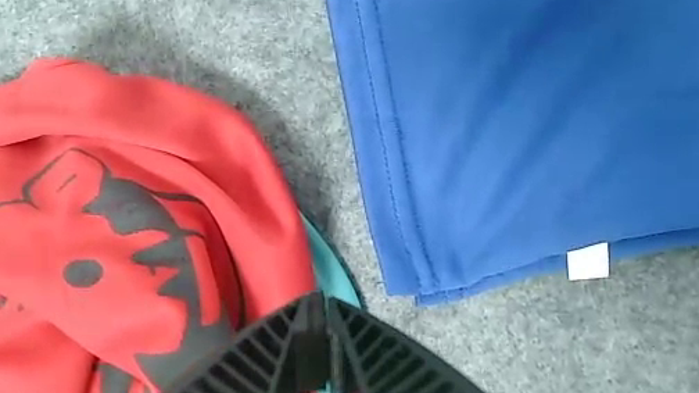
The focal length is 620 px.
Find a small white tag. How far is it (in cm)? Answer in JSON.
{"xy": [585, 263], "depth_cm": 23.4}
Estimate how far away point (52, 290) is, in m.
0.185
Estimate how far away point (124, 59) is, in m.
0.255
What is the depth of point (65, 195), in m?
0.199
